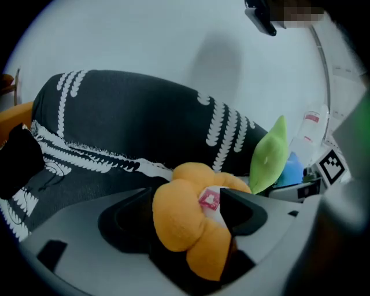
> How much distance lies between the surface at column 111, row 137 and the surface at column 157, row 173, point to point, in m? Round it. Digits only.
0.18
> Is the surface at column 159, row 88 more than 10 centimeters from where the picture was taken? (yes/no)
Yes
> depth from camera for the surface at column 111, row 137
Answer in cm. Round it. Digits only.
21
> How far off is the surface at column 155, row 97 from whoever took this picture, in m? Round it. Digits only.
0.22
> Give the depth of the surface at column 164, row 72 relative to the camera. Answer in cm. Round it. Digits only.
25
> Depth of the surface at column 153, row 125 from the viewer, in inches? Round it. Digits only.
9
